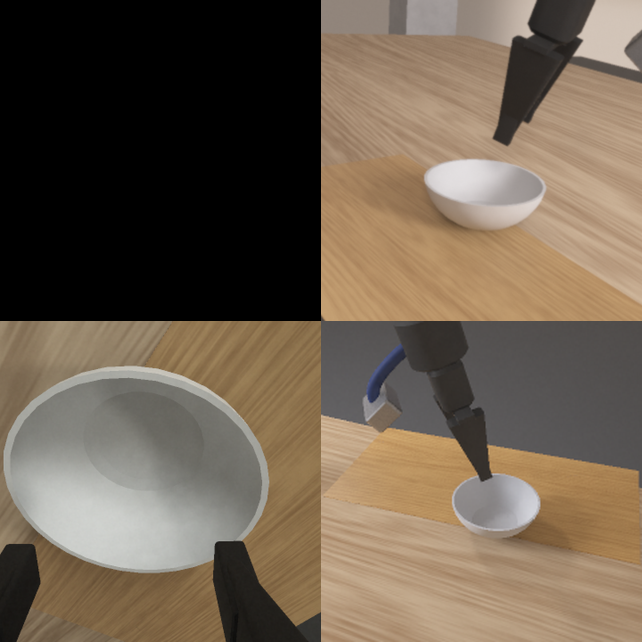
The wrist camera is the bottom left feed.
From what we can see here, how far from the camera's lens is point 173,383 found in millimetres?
150

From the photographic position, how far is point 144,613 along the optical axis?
0.332 metres

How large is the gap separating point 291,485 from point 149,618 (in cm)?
17.5

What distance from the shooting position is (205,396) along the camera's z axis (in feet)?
0.499

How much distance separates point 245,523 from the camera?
0.199 meters

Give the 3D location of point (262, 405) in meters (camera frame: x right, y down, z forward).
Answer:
(0.051, -0.038, 0.200)

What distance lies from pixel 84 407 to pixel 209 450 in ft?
0.222

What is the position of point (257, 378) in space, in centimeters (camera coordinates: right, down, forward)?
(4.6, -4.9, 19.1)

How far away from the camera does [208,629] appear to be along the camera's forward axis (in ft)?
1.120

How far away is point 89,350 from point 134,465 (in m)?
0.067

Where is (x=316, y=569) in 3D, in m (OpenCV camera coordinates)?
(0.108, 0.061, 0.279)

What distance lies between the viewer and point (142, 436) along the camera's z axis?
21.2cm

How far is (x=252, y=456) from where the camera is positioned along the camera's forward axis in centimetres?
18.1

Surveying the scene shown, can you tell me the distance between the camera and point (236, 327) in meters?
0.176

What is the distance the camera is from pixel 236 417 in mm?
157
